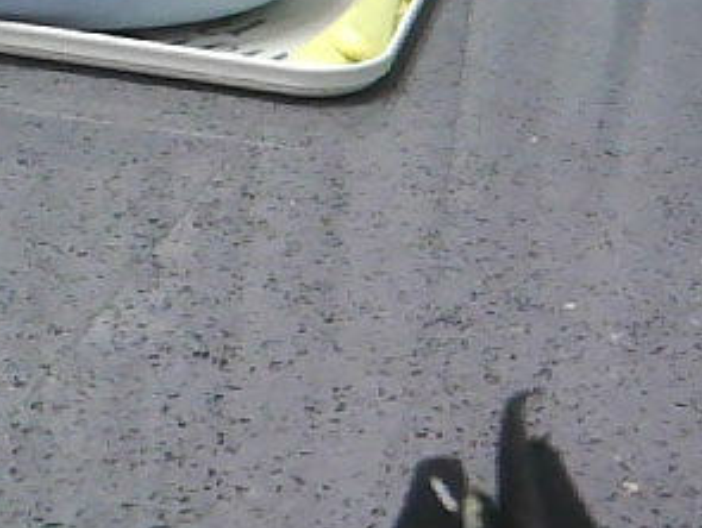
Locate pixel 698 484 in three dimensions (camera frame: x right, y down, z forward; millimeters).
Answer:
(75, 48, 250)

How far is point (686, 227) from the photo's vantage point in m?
0.360

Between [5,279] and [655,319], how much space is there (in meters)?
0.168

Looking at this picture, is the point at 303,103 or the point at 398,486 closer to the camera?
the point at 398,486

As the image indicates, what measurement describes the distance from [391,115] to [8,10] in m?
0.143

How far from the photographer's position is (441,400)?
0.272 metres

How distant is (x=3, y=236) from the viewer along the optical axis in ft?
1.079

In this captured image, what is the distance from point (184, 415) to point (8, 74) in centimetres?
21.7

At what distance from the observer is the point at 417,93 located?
447 millimetres

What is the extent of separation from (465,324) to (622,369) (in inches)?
1.65

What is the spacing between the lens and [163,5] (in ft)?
1.462

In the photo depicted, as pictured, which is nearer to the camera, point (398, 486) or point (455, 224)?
point (398, 486)

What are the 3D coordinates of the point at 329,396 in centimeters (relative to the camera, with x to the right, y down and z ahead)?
(-0.5, 3.0, 27.1)

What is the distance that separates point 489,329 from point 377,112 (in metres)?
0.149

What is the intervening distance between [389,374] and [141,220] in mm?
100

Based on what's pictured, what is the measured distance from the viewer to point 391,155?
393 millimetres

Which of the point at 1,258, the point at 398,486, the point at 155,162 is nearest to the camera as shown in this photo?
the point at 398,486

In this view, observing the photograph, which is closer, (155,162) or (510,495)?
(510,495)

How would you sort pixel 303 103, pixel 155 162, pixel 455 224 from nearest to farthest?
pixel 455 224
pixel 155 162
pixel 303 103

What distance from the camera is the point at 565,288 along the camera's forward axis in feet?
1.052

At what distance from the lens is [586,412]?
27.0cm

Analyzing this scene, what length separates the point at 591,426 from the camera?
10.45 inches

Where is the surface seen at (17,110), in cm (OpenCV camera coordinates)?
(-11.1, -5.2, 40.6)
